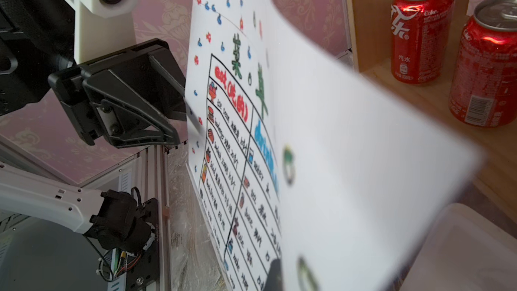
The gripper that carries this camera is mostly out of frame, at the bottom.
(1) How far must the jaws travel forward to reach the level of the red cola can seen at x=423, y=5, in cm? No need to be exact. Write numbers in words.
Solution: Twenty-four centimetres.
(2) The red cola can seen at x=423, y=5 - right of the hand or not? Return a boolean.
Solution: True
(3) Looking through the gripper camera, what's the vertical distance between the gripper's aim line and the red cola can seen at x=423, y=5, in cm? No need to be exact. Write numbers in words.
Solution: Eight centimetres up.
